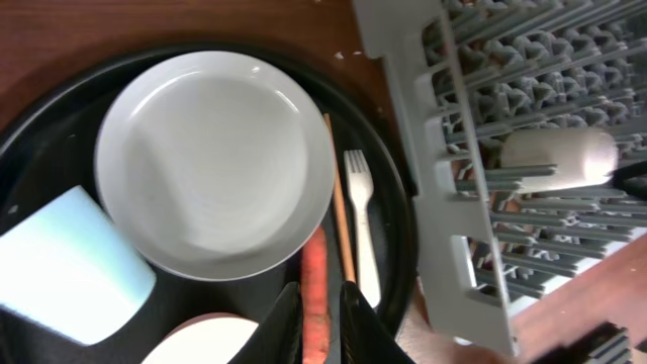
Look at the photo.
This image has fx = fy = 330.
the light blue cup forward separation from the gripper tips along the gripper's axis:
7.6 cm
forward gripper travel left to the plate at pixel column 214, row 165:
18.8 cm
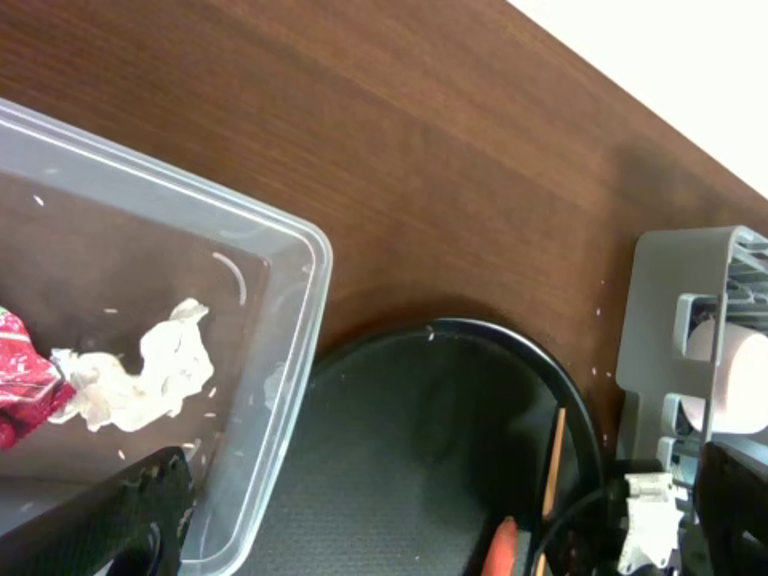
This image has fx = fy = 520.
the red wrapper forward separation from the gripper tips along the gripper's axis:
14.8 cm
forward gripper travel left to the white tissue:
16.3 cm
